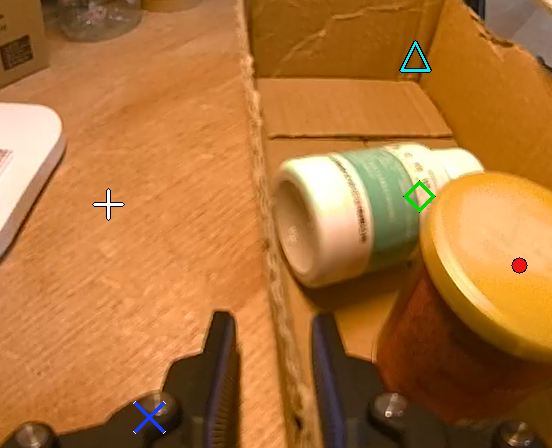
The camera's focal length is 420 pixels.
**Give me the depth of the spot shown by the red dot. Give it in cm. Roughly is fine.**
8

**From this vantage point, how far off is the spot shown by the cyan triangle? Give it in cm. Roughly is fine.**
22

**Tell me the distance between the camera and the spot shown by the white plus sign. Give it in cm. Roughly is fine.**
16

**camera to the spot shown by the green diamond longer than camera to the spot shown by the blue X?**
yep

